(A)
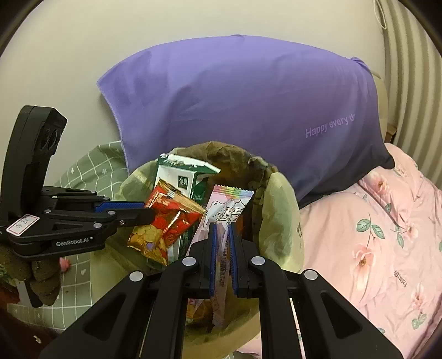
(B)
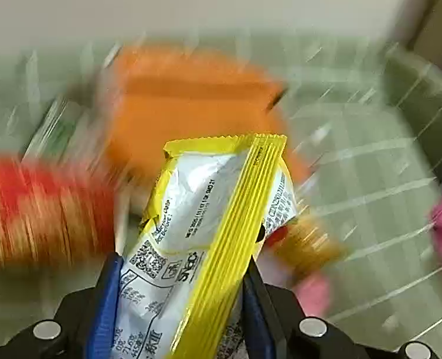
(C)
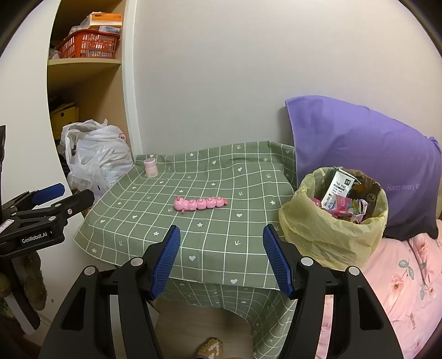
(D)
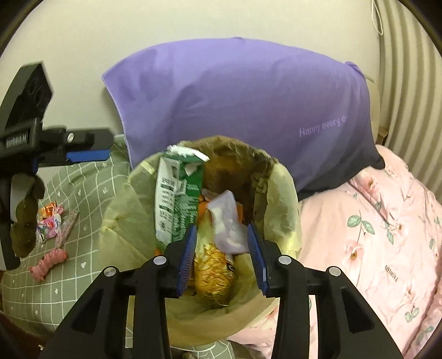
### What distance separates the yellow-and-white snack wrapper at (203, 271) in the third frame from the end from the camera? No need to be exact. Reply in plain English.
It's 10 cm away.

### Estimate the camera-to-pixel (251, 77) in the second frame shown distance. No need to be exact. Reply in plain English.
27 cm.

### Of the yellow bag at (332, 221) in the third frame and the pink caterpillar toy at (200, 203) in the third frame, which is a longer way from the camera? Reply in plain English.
The pink caterpillar toy is the farther one.

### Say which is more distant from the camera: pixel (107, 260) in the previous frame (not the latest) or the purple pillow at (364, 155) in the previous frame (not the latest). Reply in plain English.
The purple pillow at (364, 155) in the previous frame (not the latest) is farther.

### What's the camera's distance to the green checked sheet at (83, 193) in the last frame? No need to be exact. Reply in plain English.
33 cm, roughly.

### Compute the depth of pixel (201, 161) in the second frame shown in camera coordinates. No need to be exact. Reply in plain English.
I'd estimate 13 cm.

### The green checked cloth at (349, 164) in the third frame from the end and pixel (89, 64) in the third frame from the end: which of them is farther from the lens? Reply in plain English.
Farther: the green checked cloth at (349, 164) in the third frame from the end

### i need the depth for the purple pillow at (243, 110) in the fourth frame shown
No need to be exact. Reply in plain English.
Somewhere near 34 cm.

